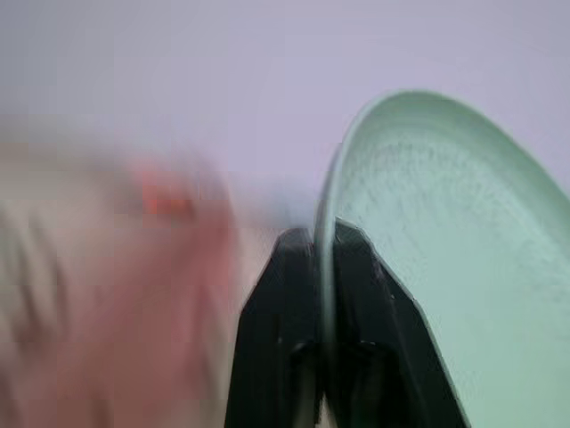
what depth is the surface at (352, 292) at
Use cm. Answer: 6.5 cm
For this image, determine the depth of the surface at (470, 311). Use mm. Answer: 141 mm
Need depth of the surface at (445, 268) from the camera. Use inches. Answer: 5.6 in
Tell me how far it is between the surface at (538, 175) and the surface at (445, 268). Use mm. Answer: 102 mm
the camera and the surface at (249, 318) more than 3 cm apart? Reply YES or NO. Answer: YES
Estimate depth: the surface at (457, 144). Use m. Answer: 0.175 m
